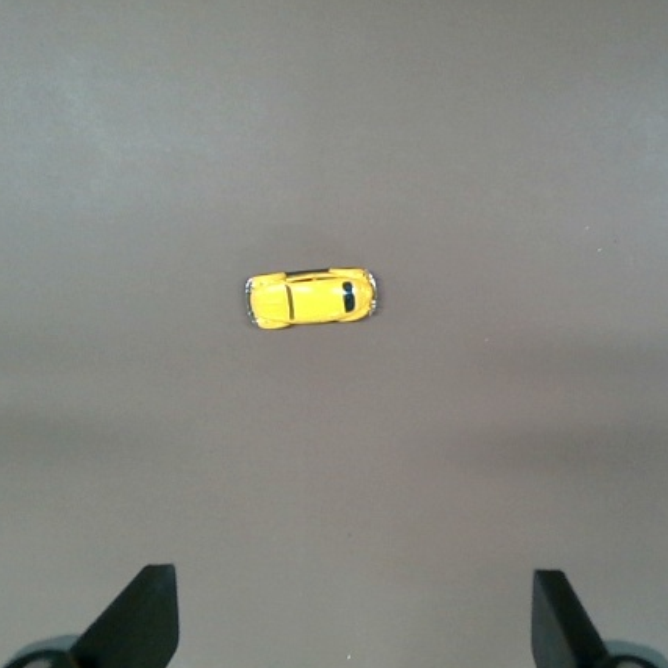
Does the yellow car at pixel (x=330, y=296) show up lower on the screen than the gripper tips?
No.

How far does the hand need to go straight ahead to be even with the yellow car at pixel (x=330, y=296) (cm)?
It's 35.0 centimeters.

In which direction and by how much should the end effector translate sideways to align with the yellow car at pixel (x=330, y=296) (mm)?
I'd say 43 millimeters left.

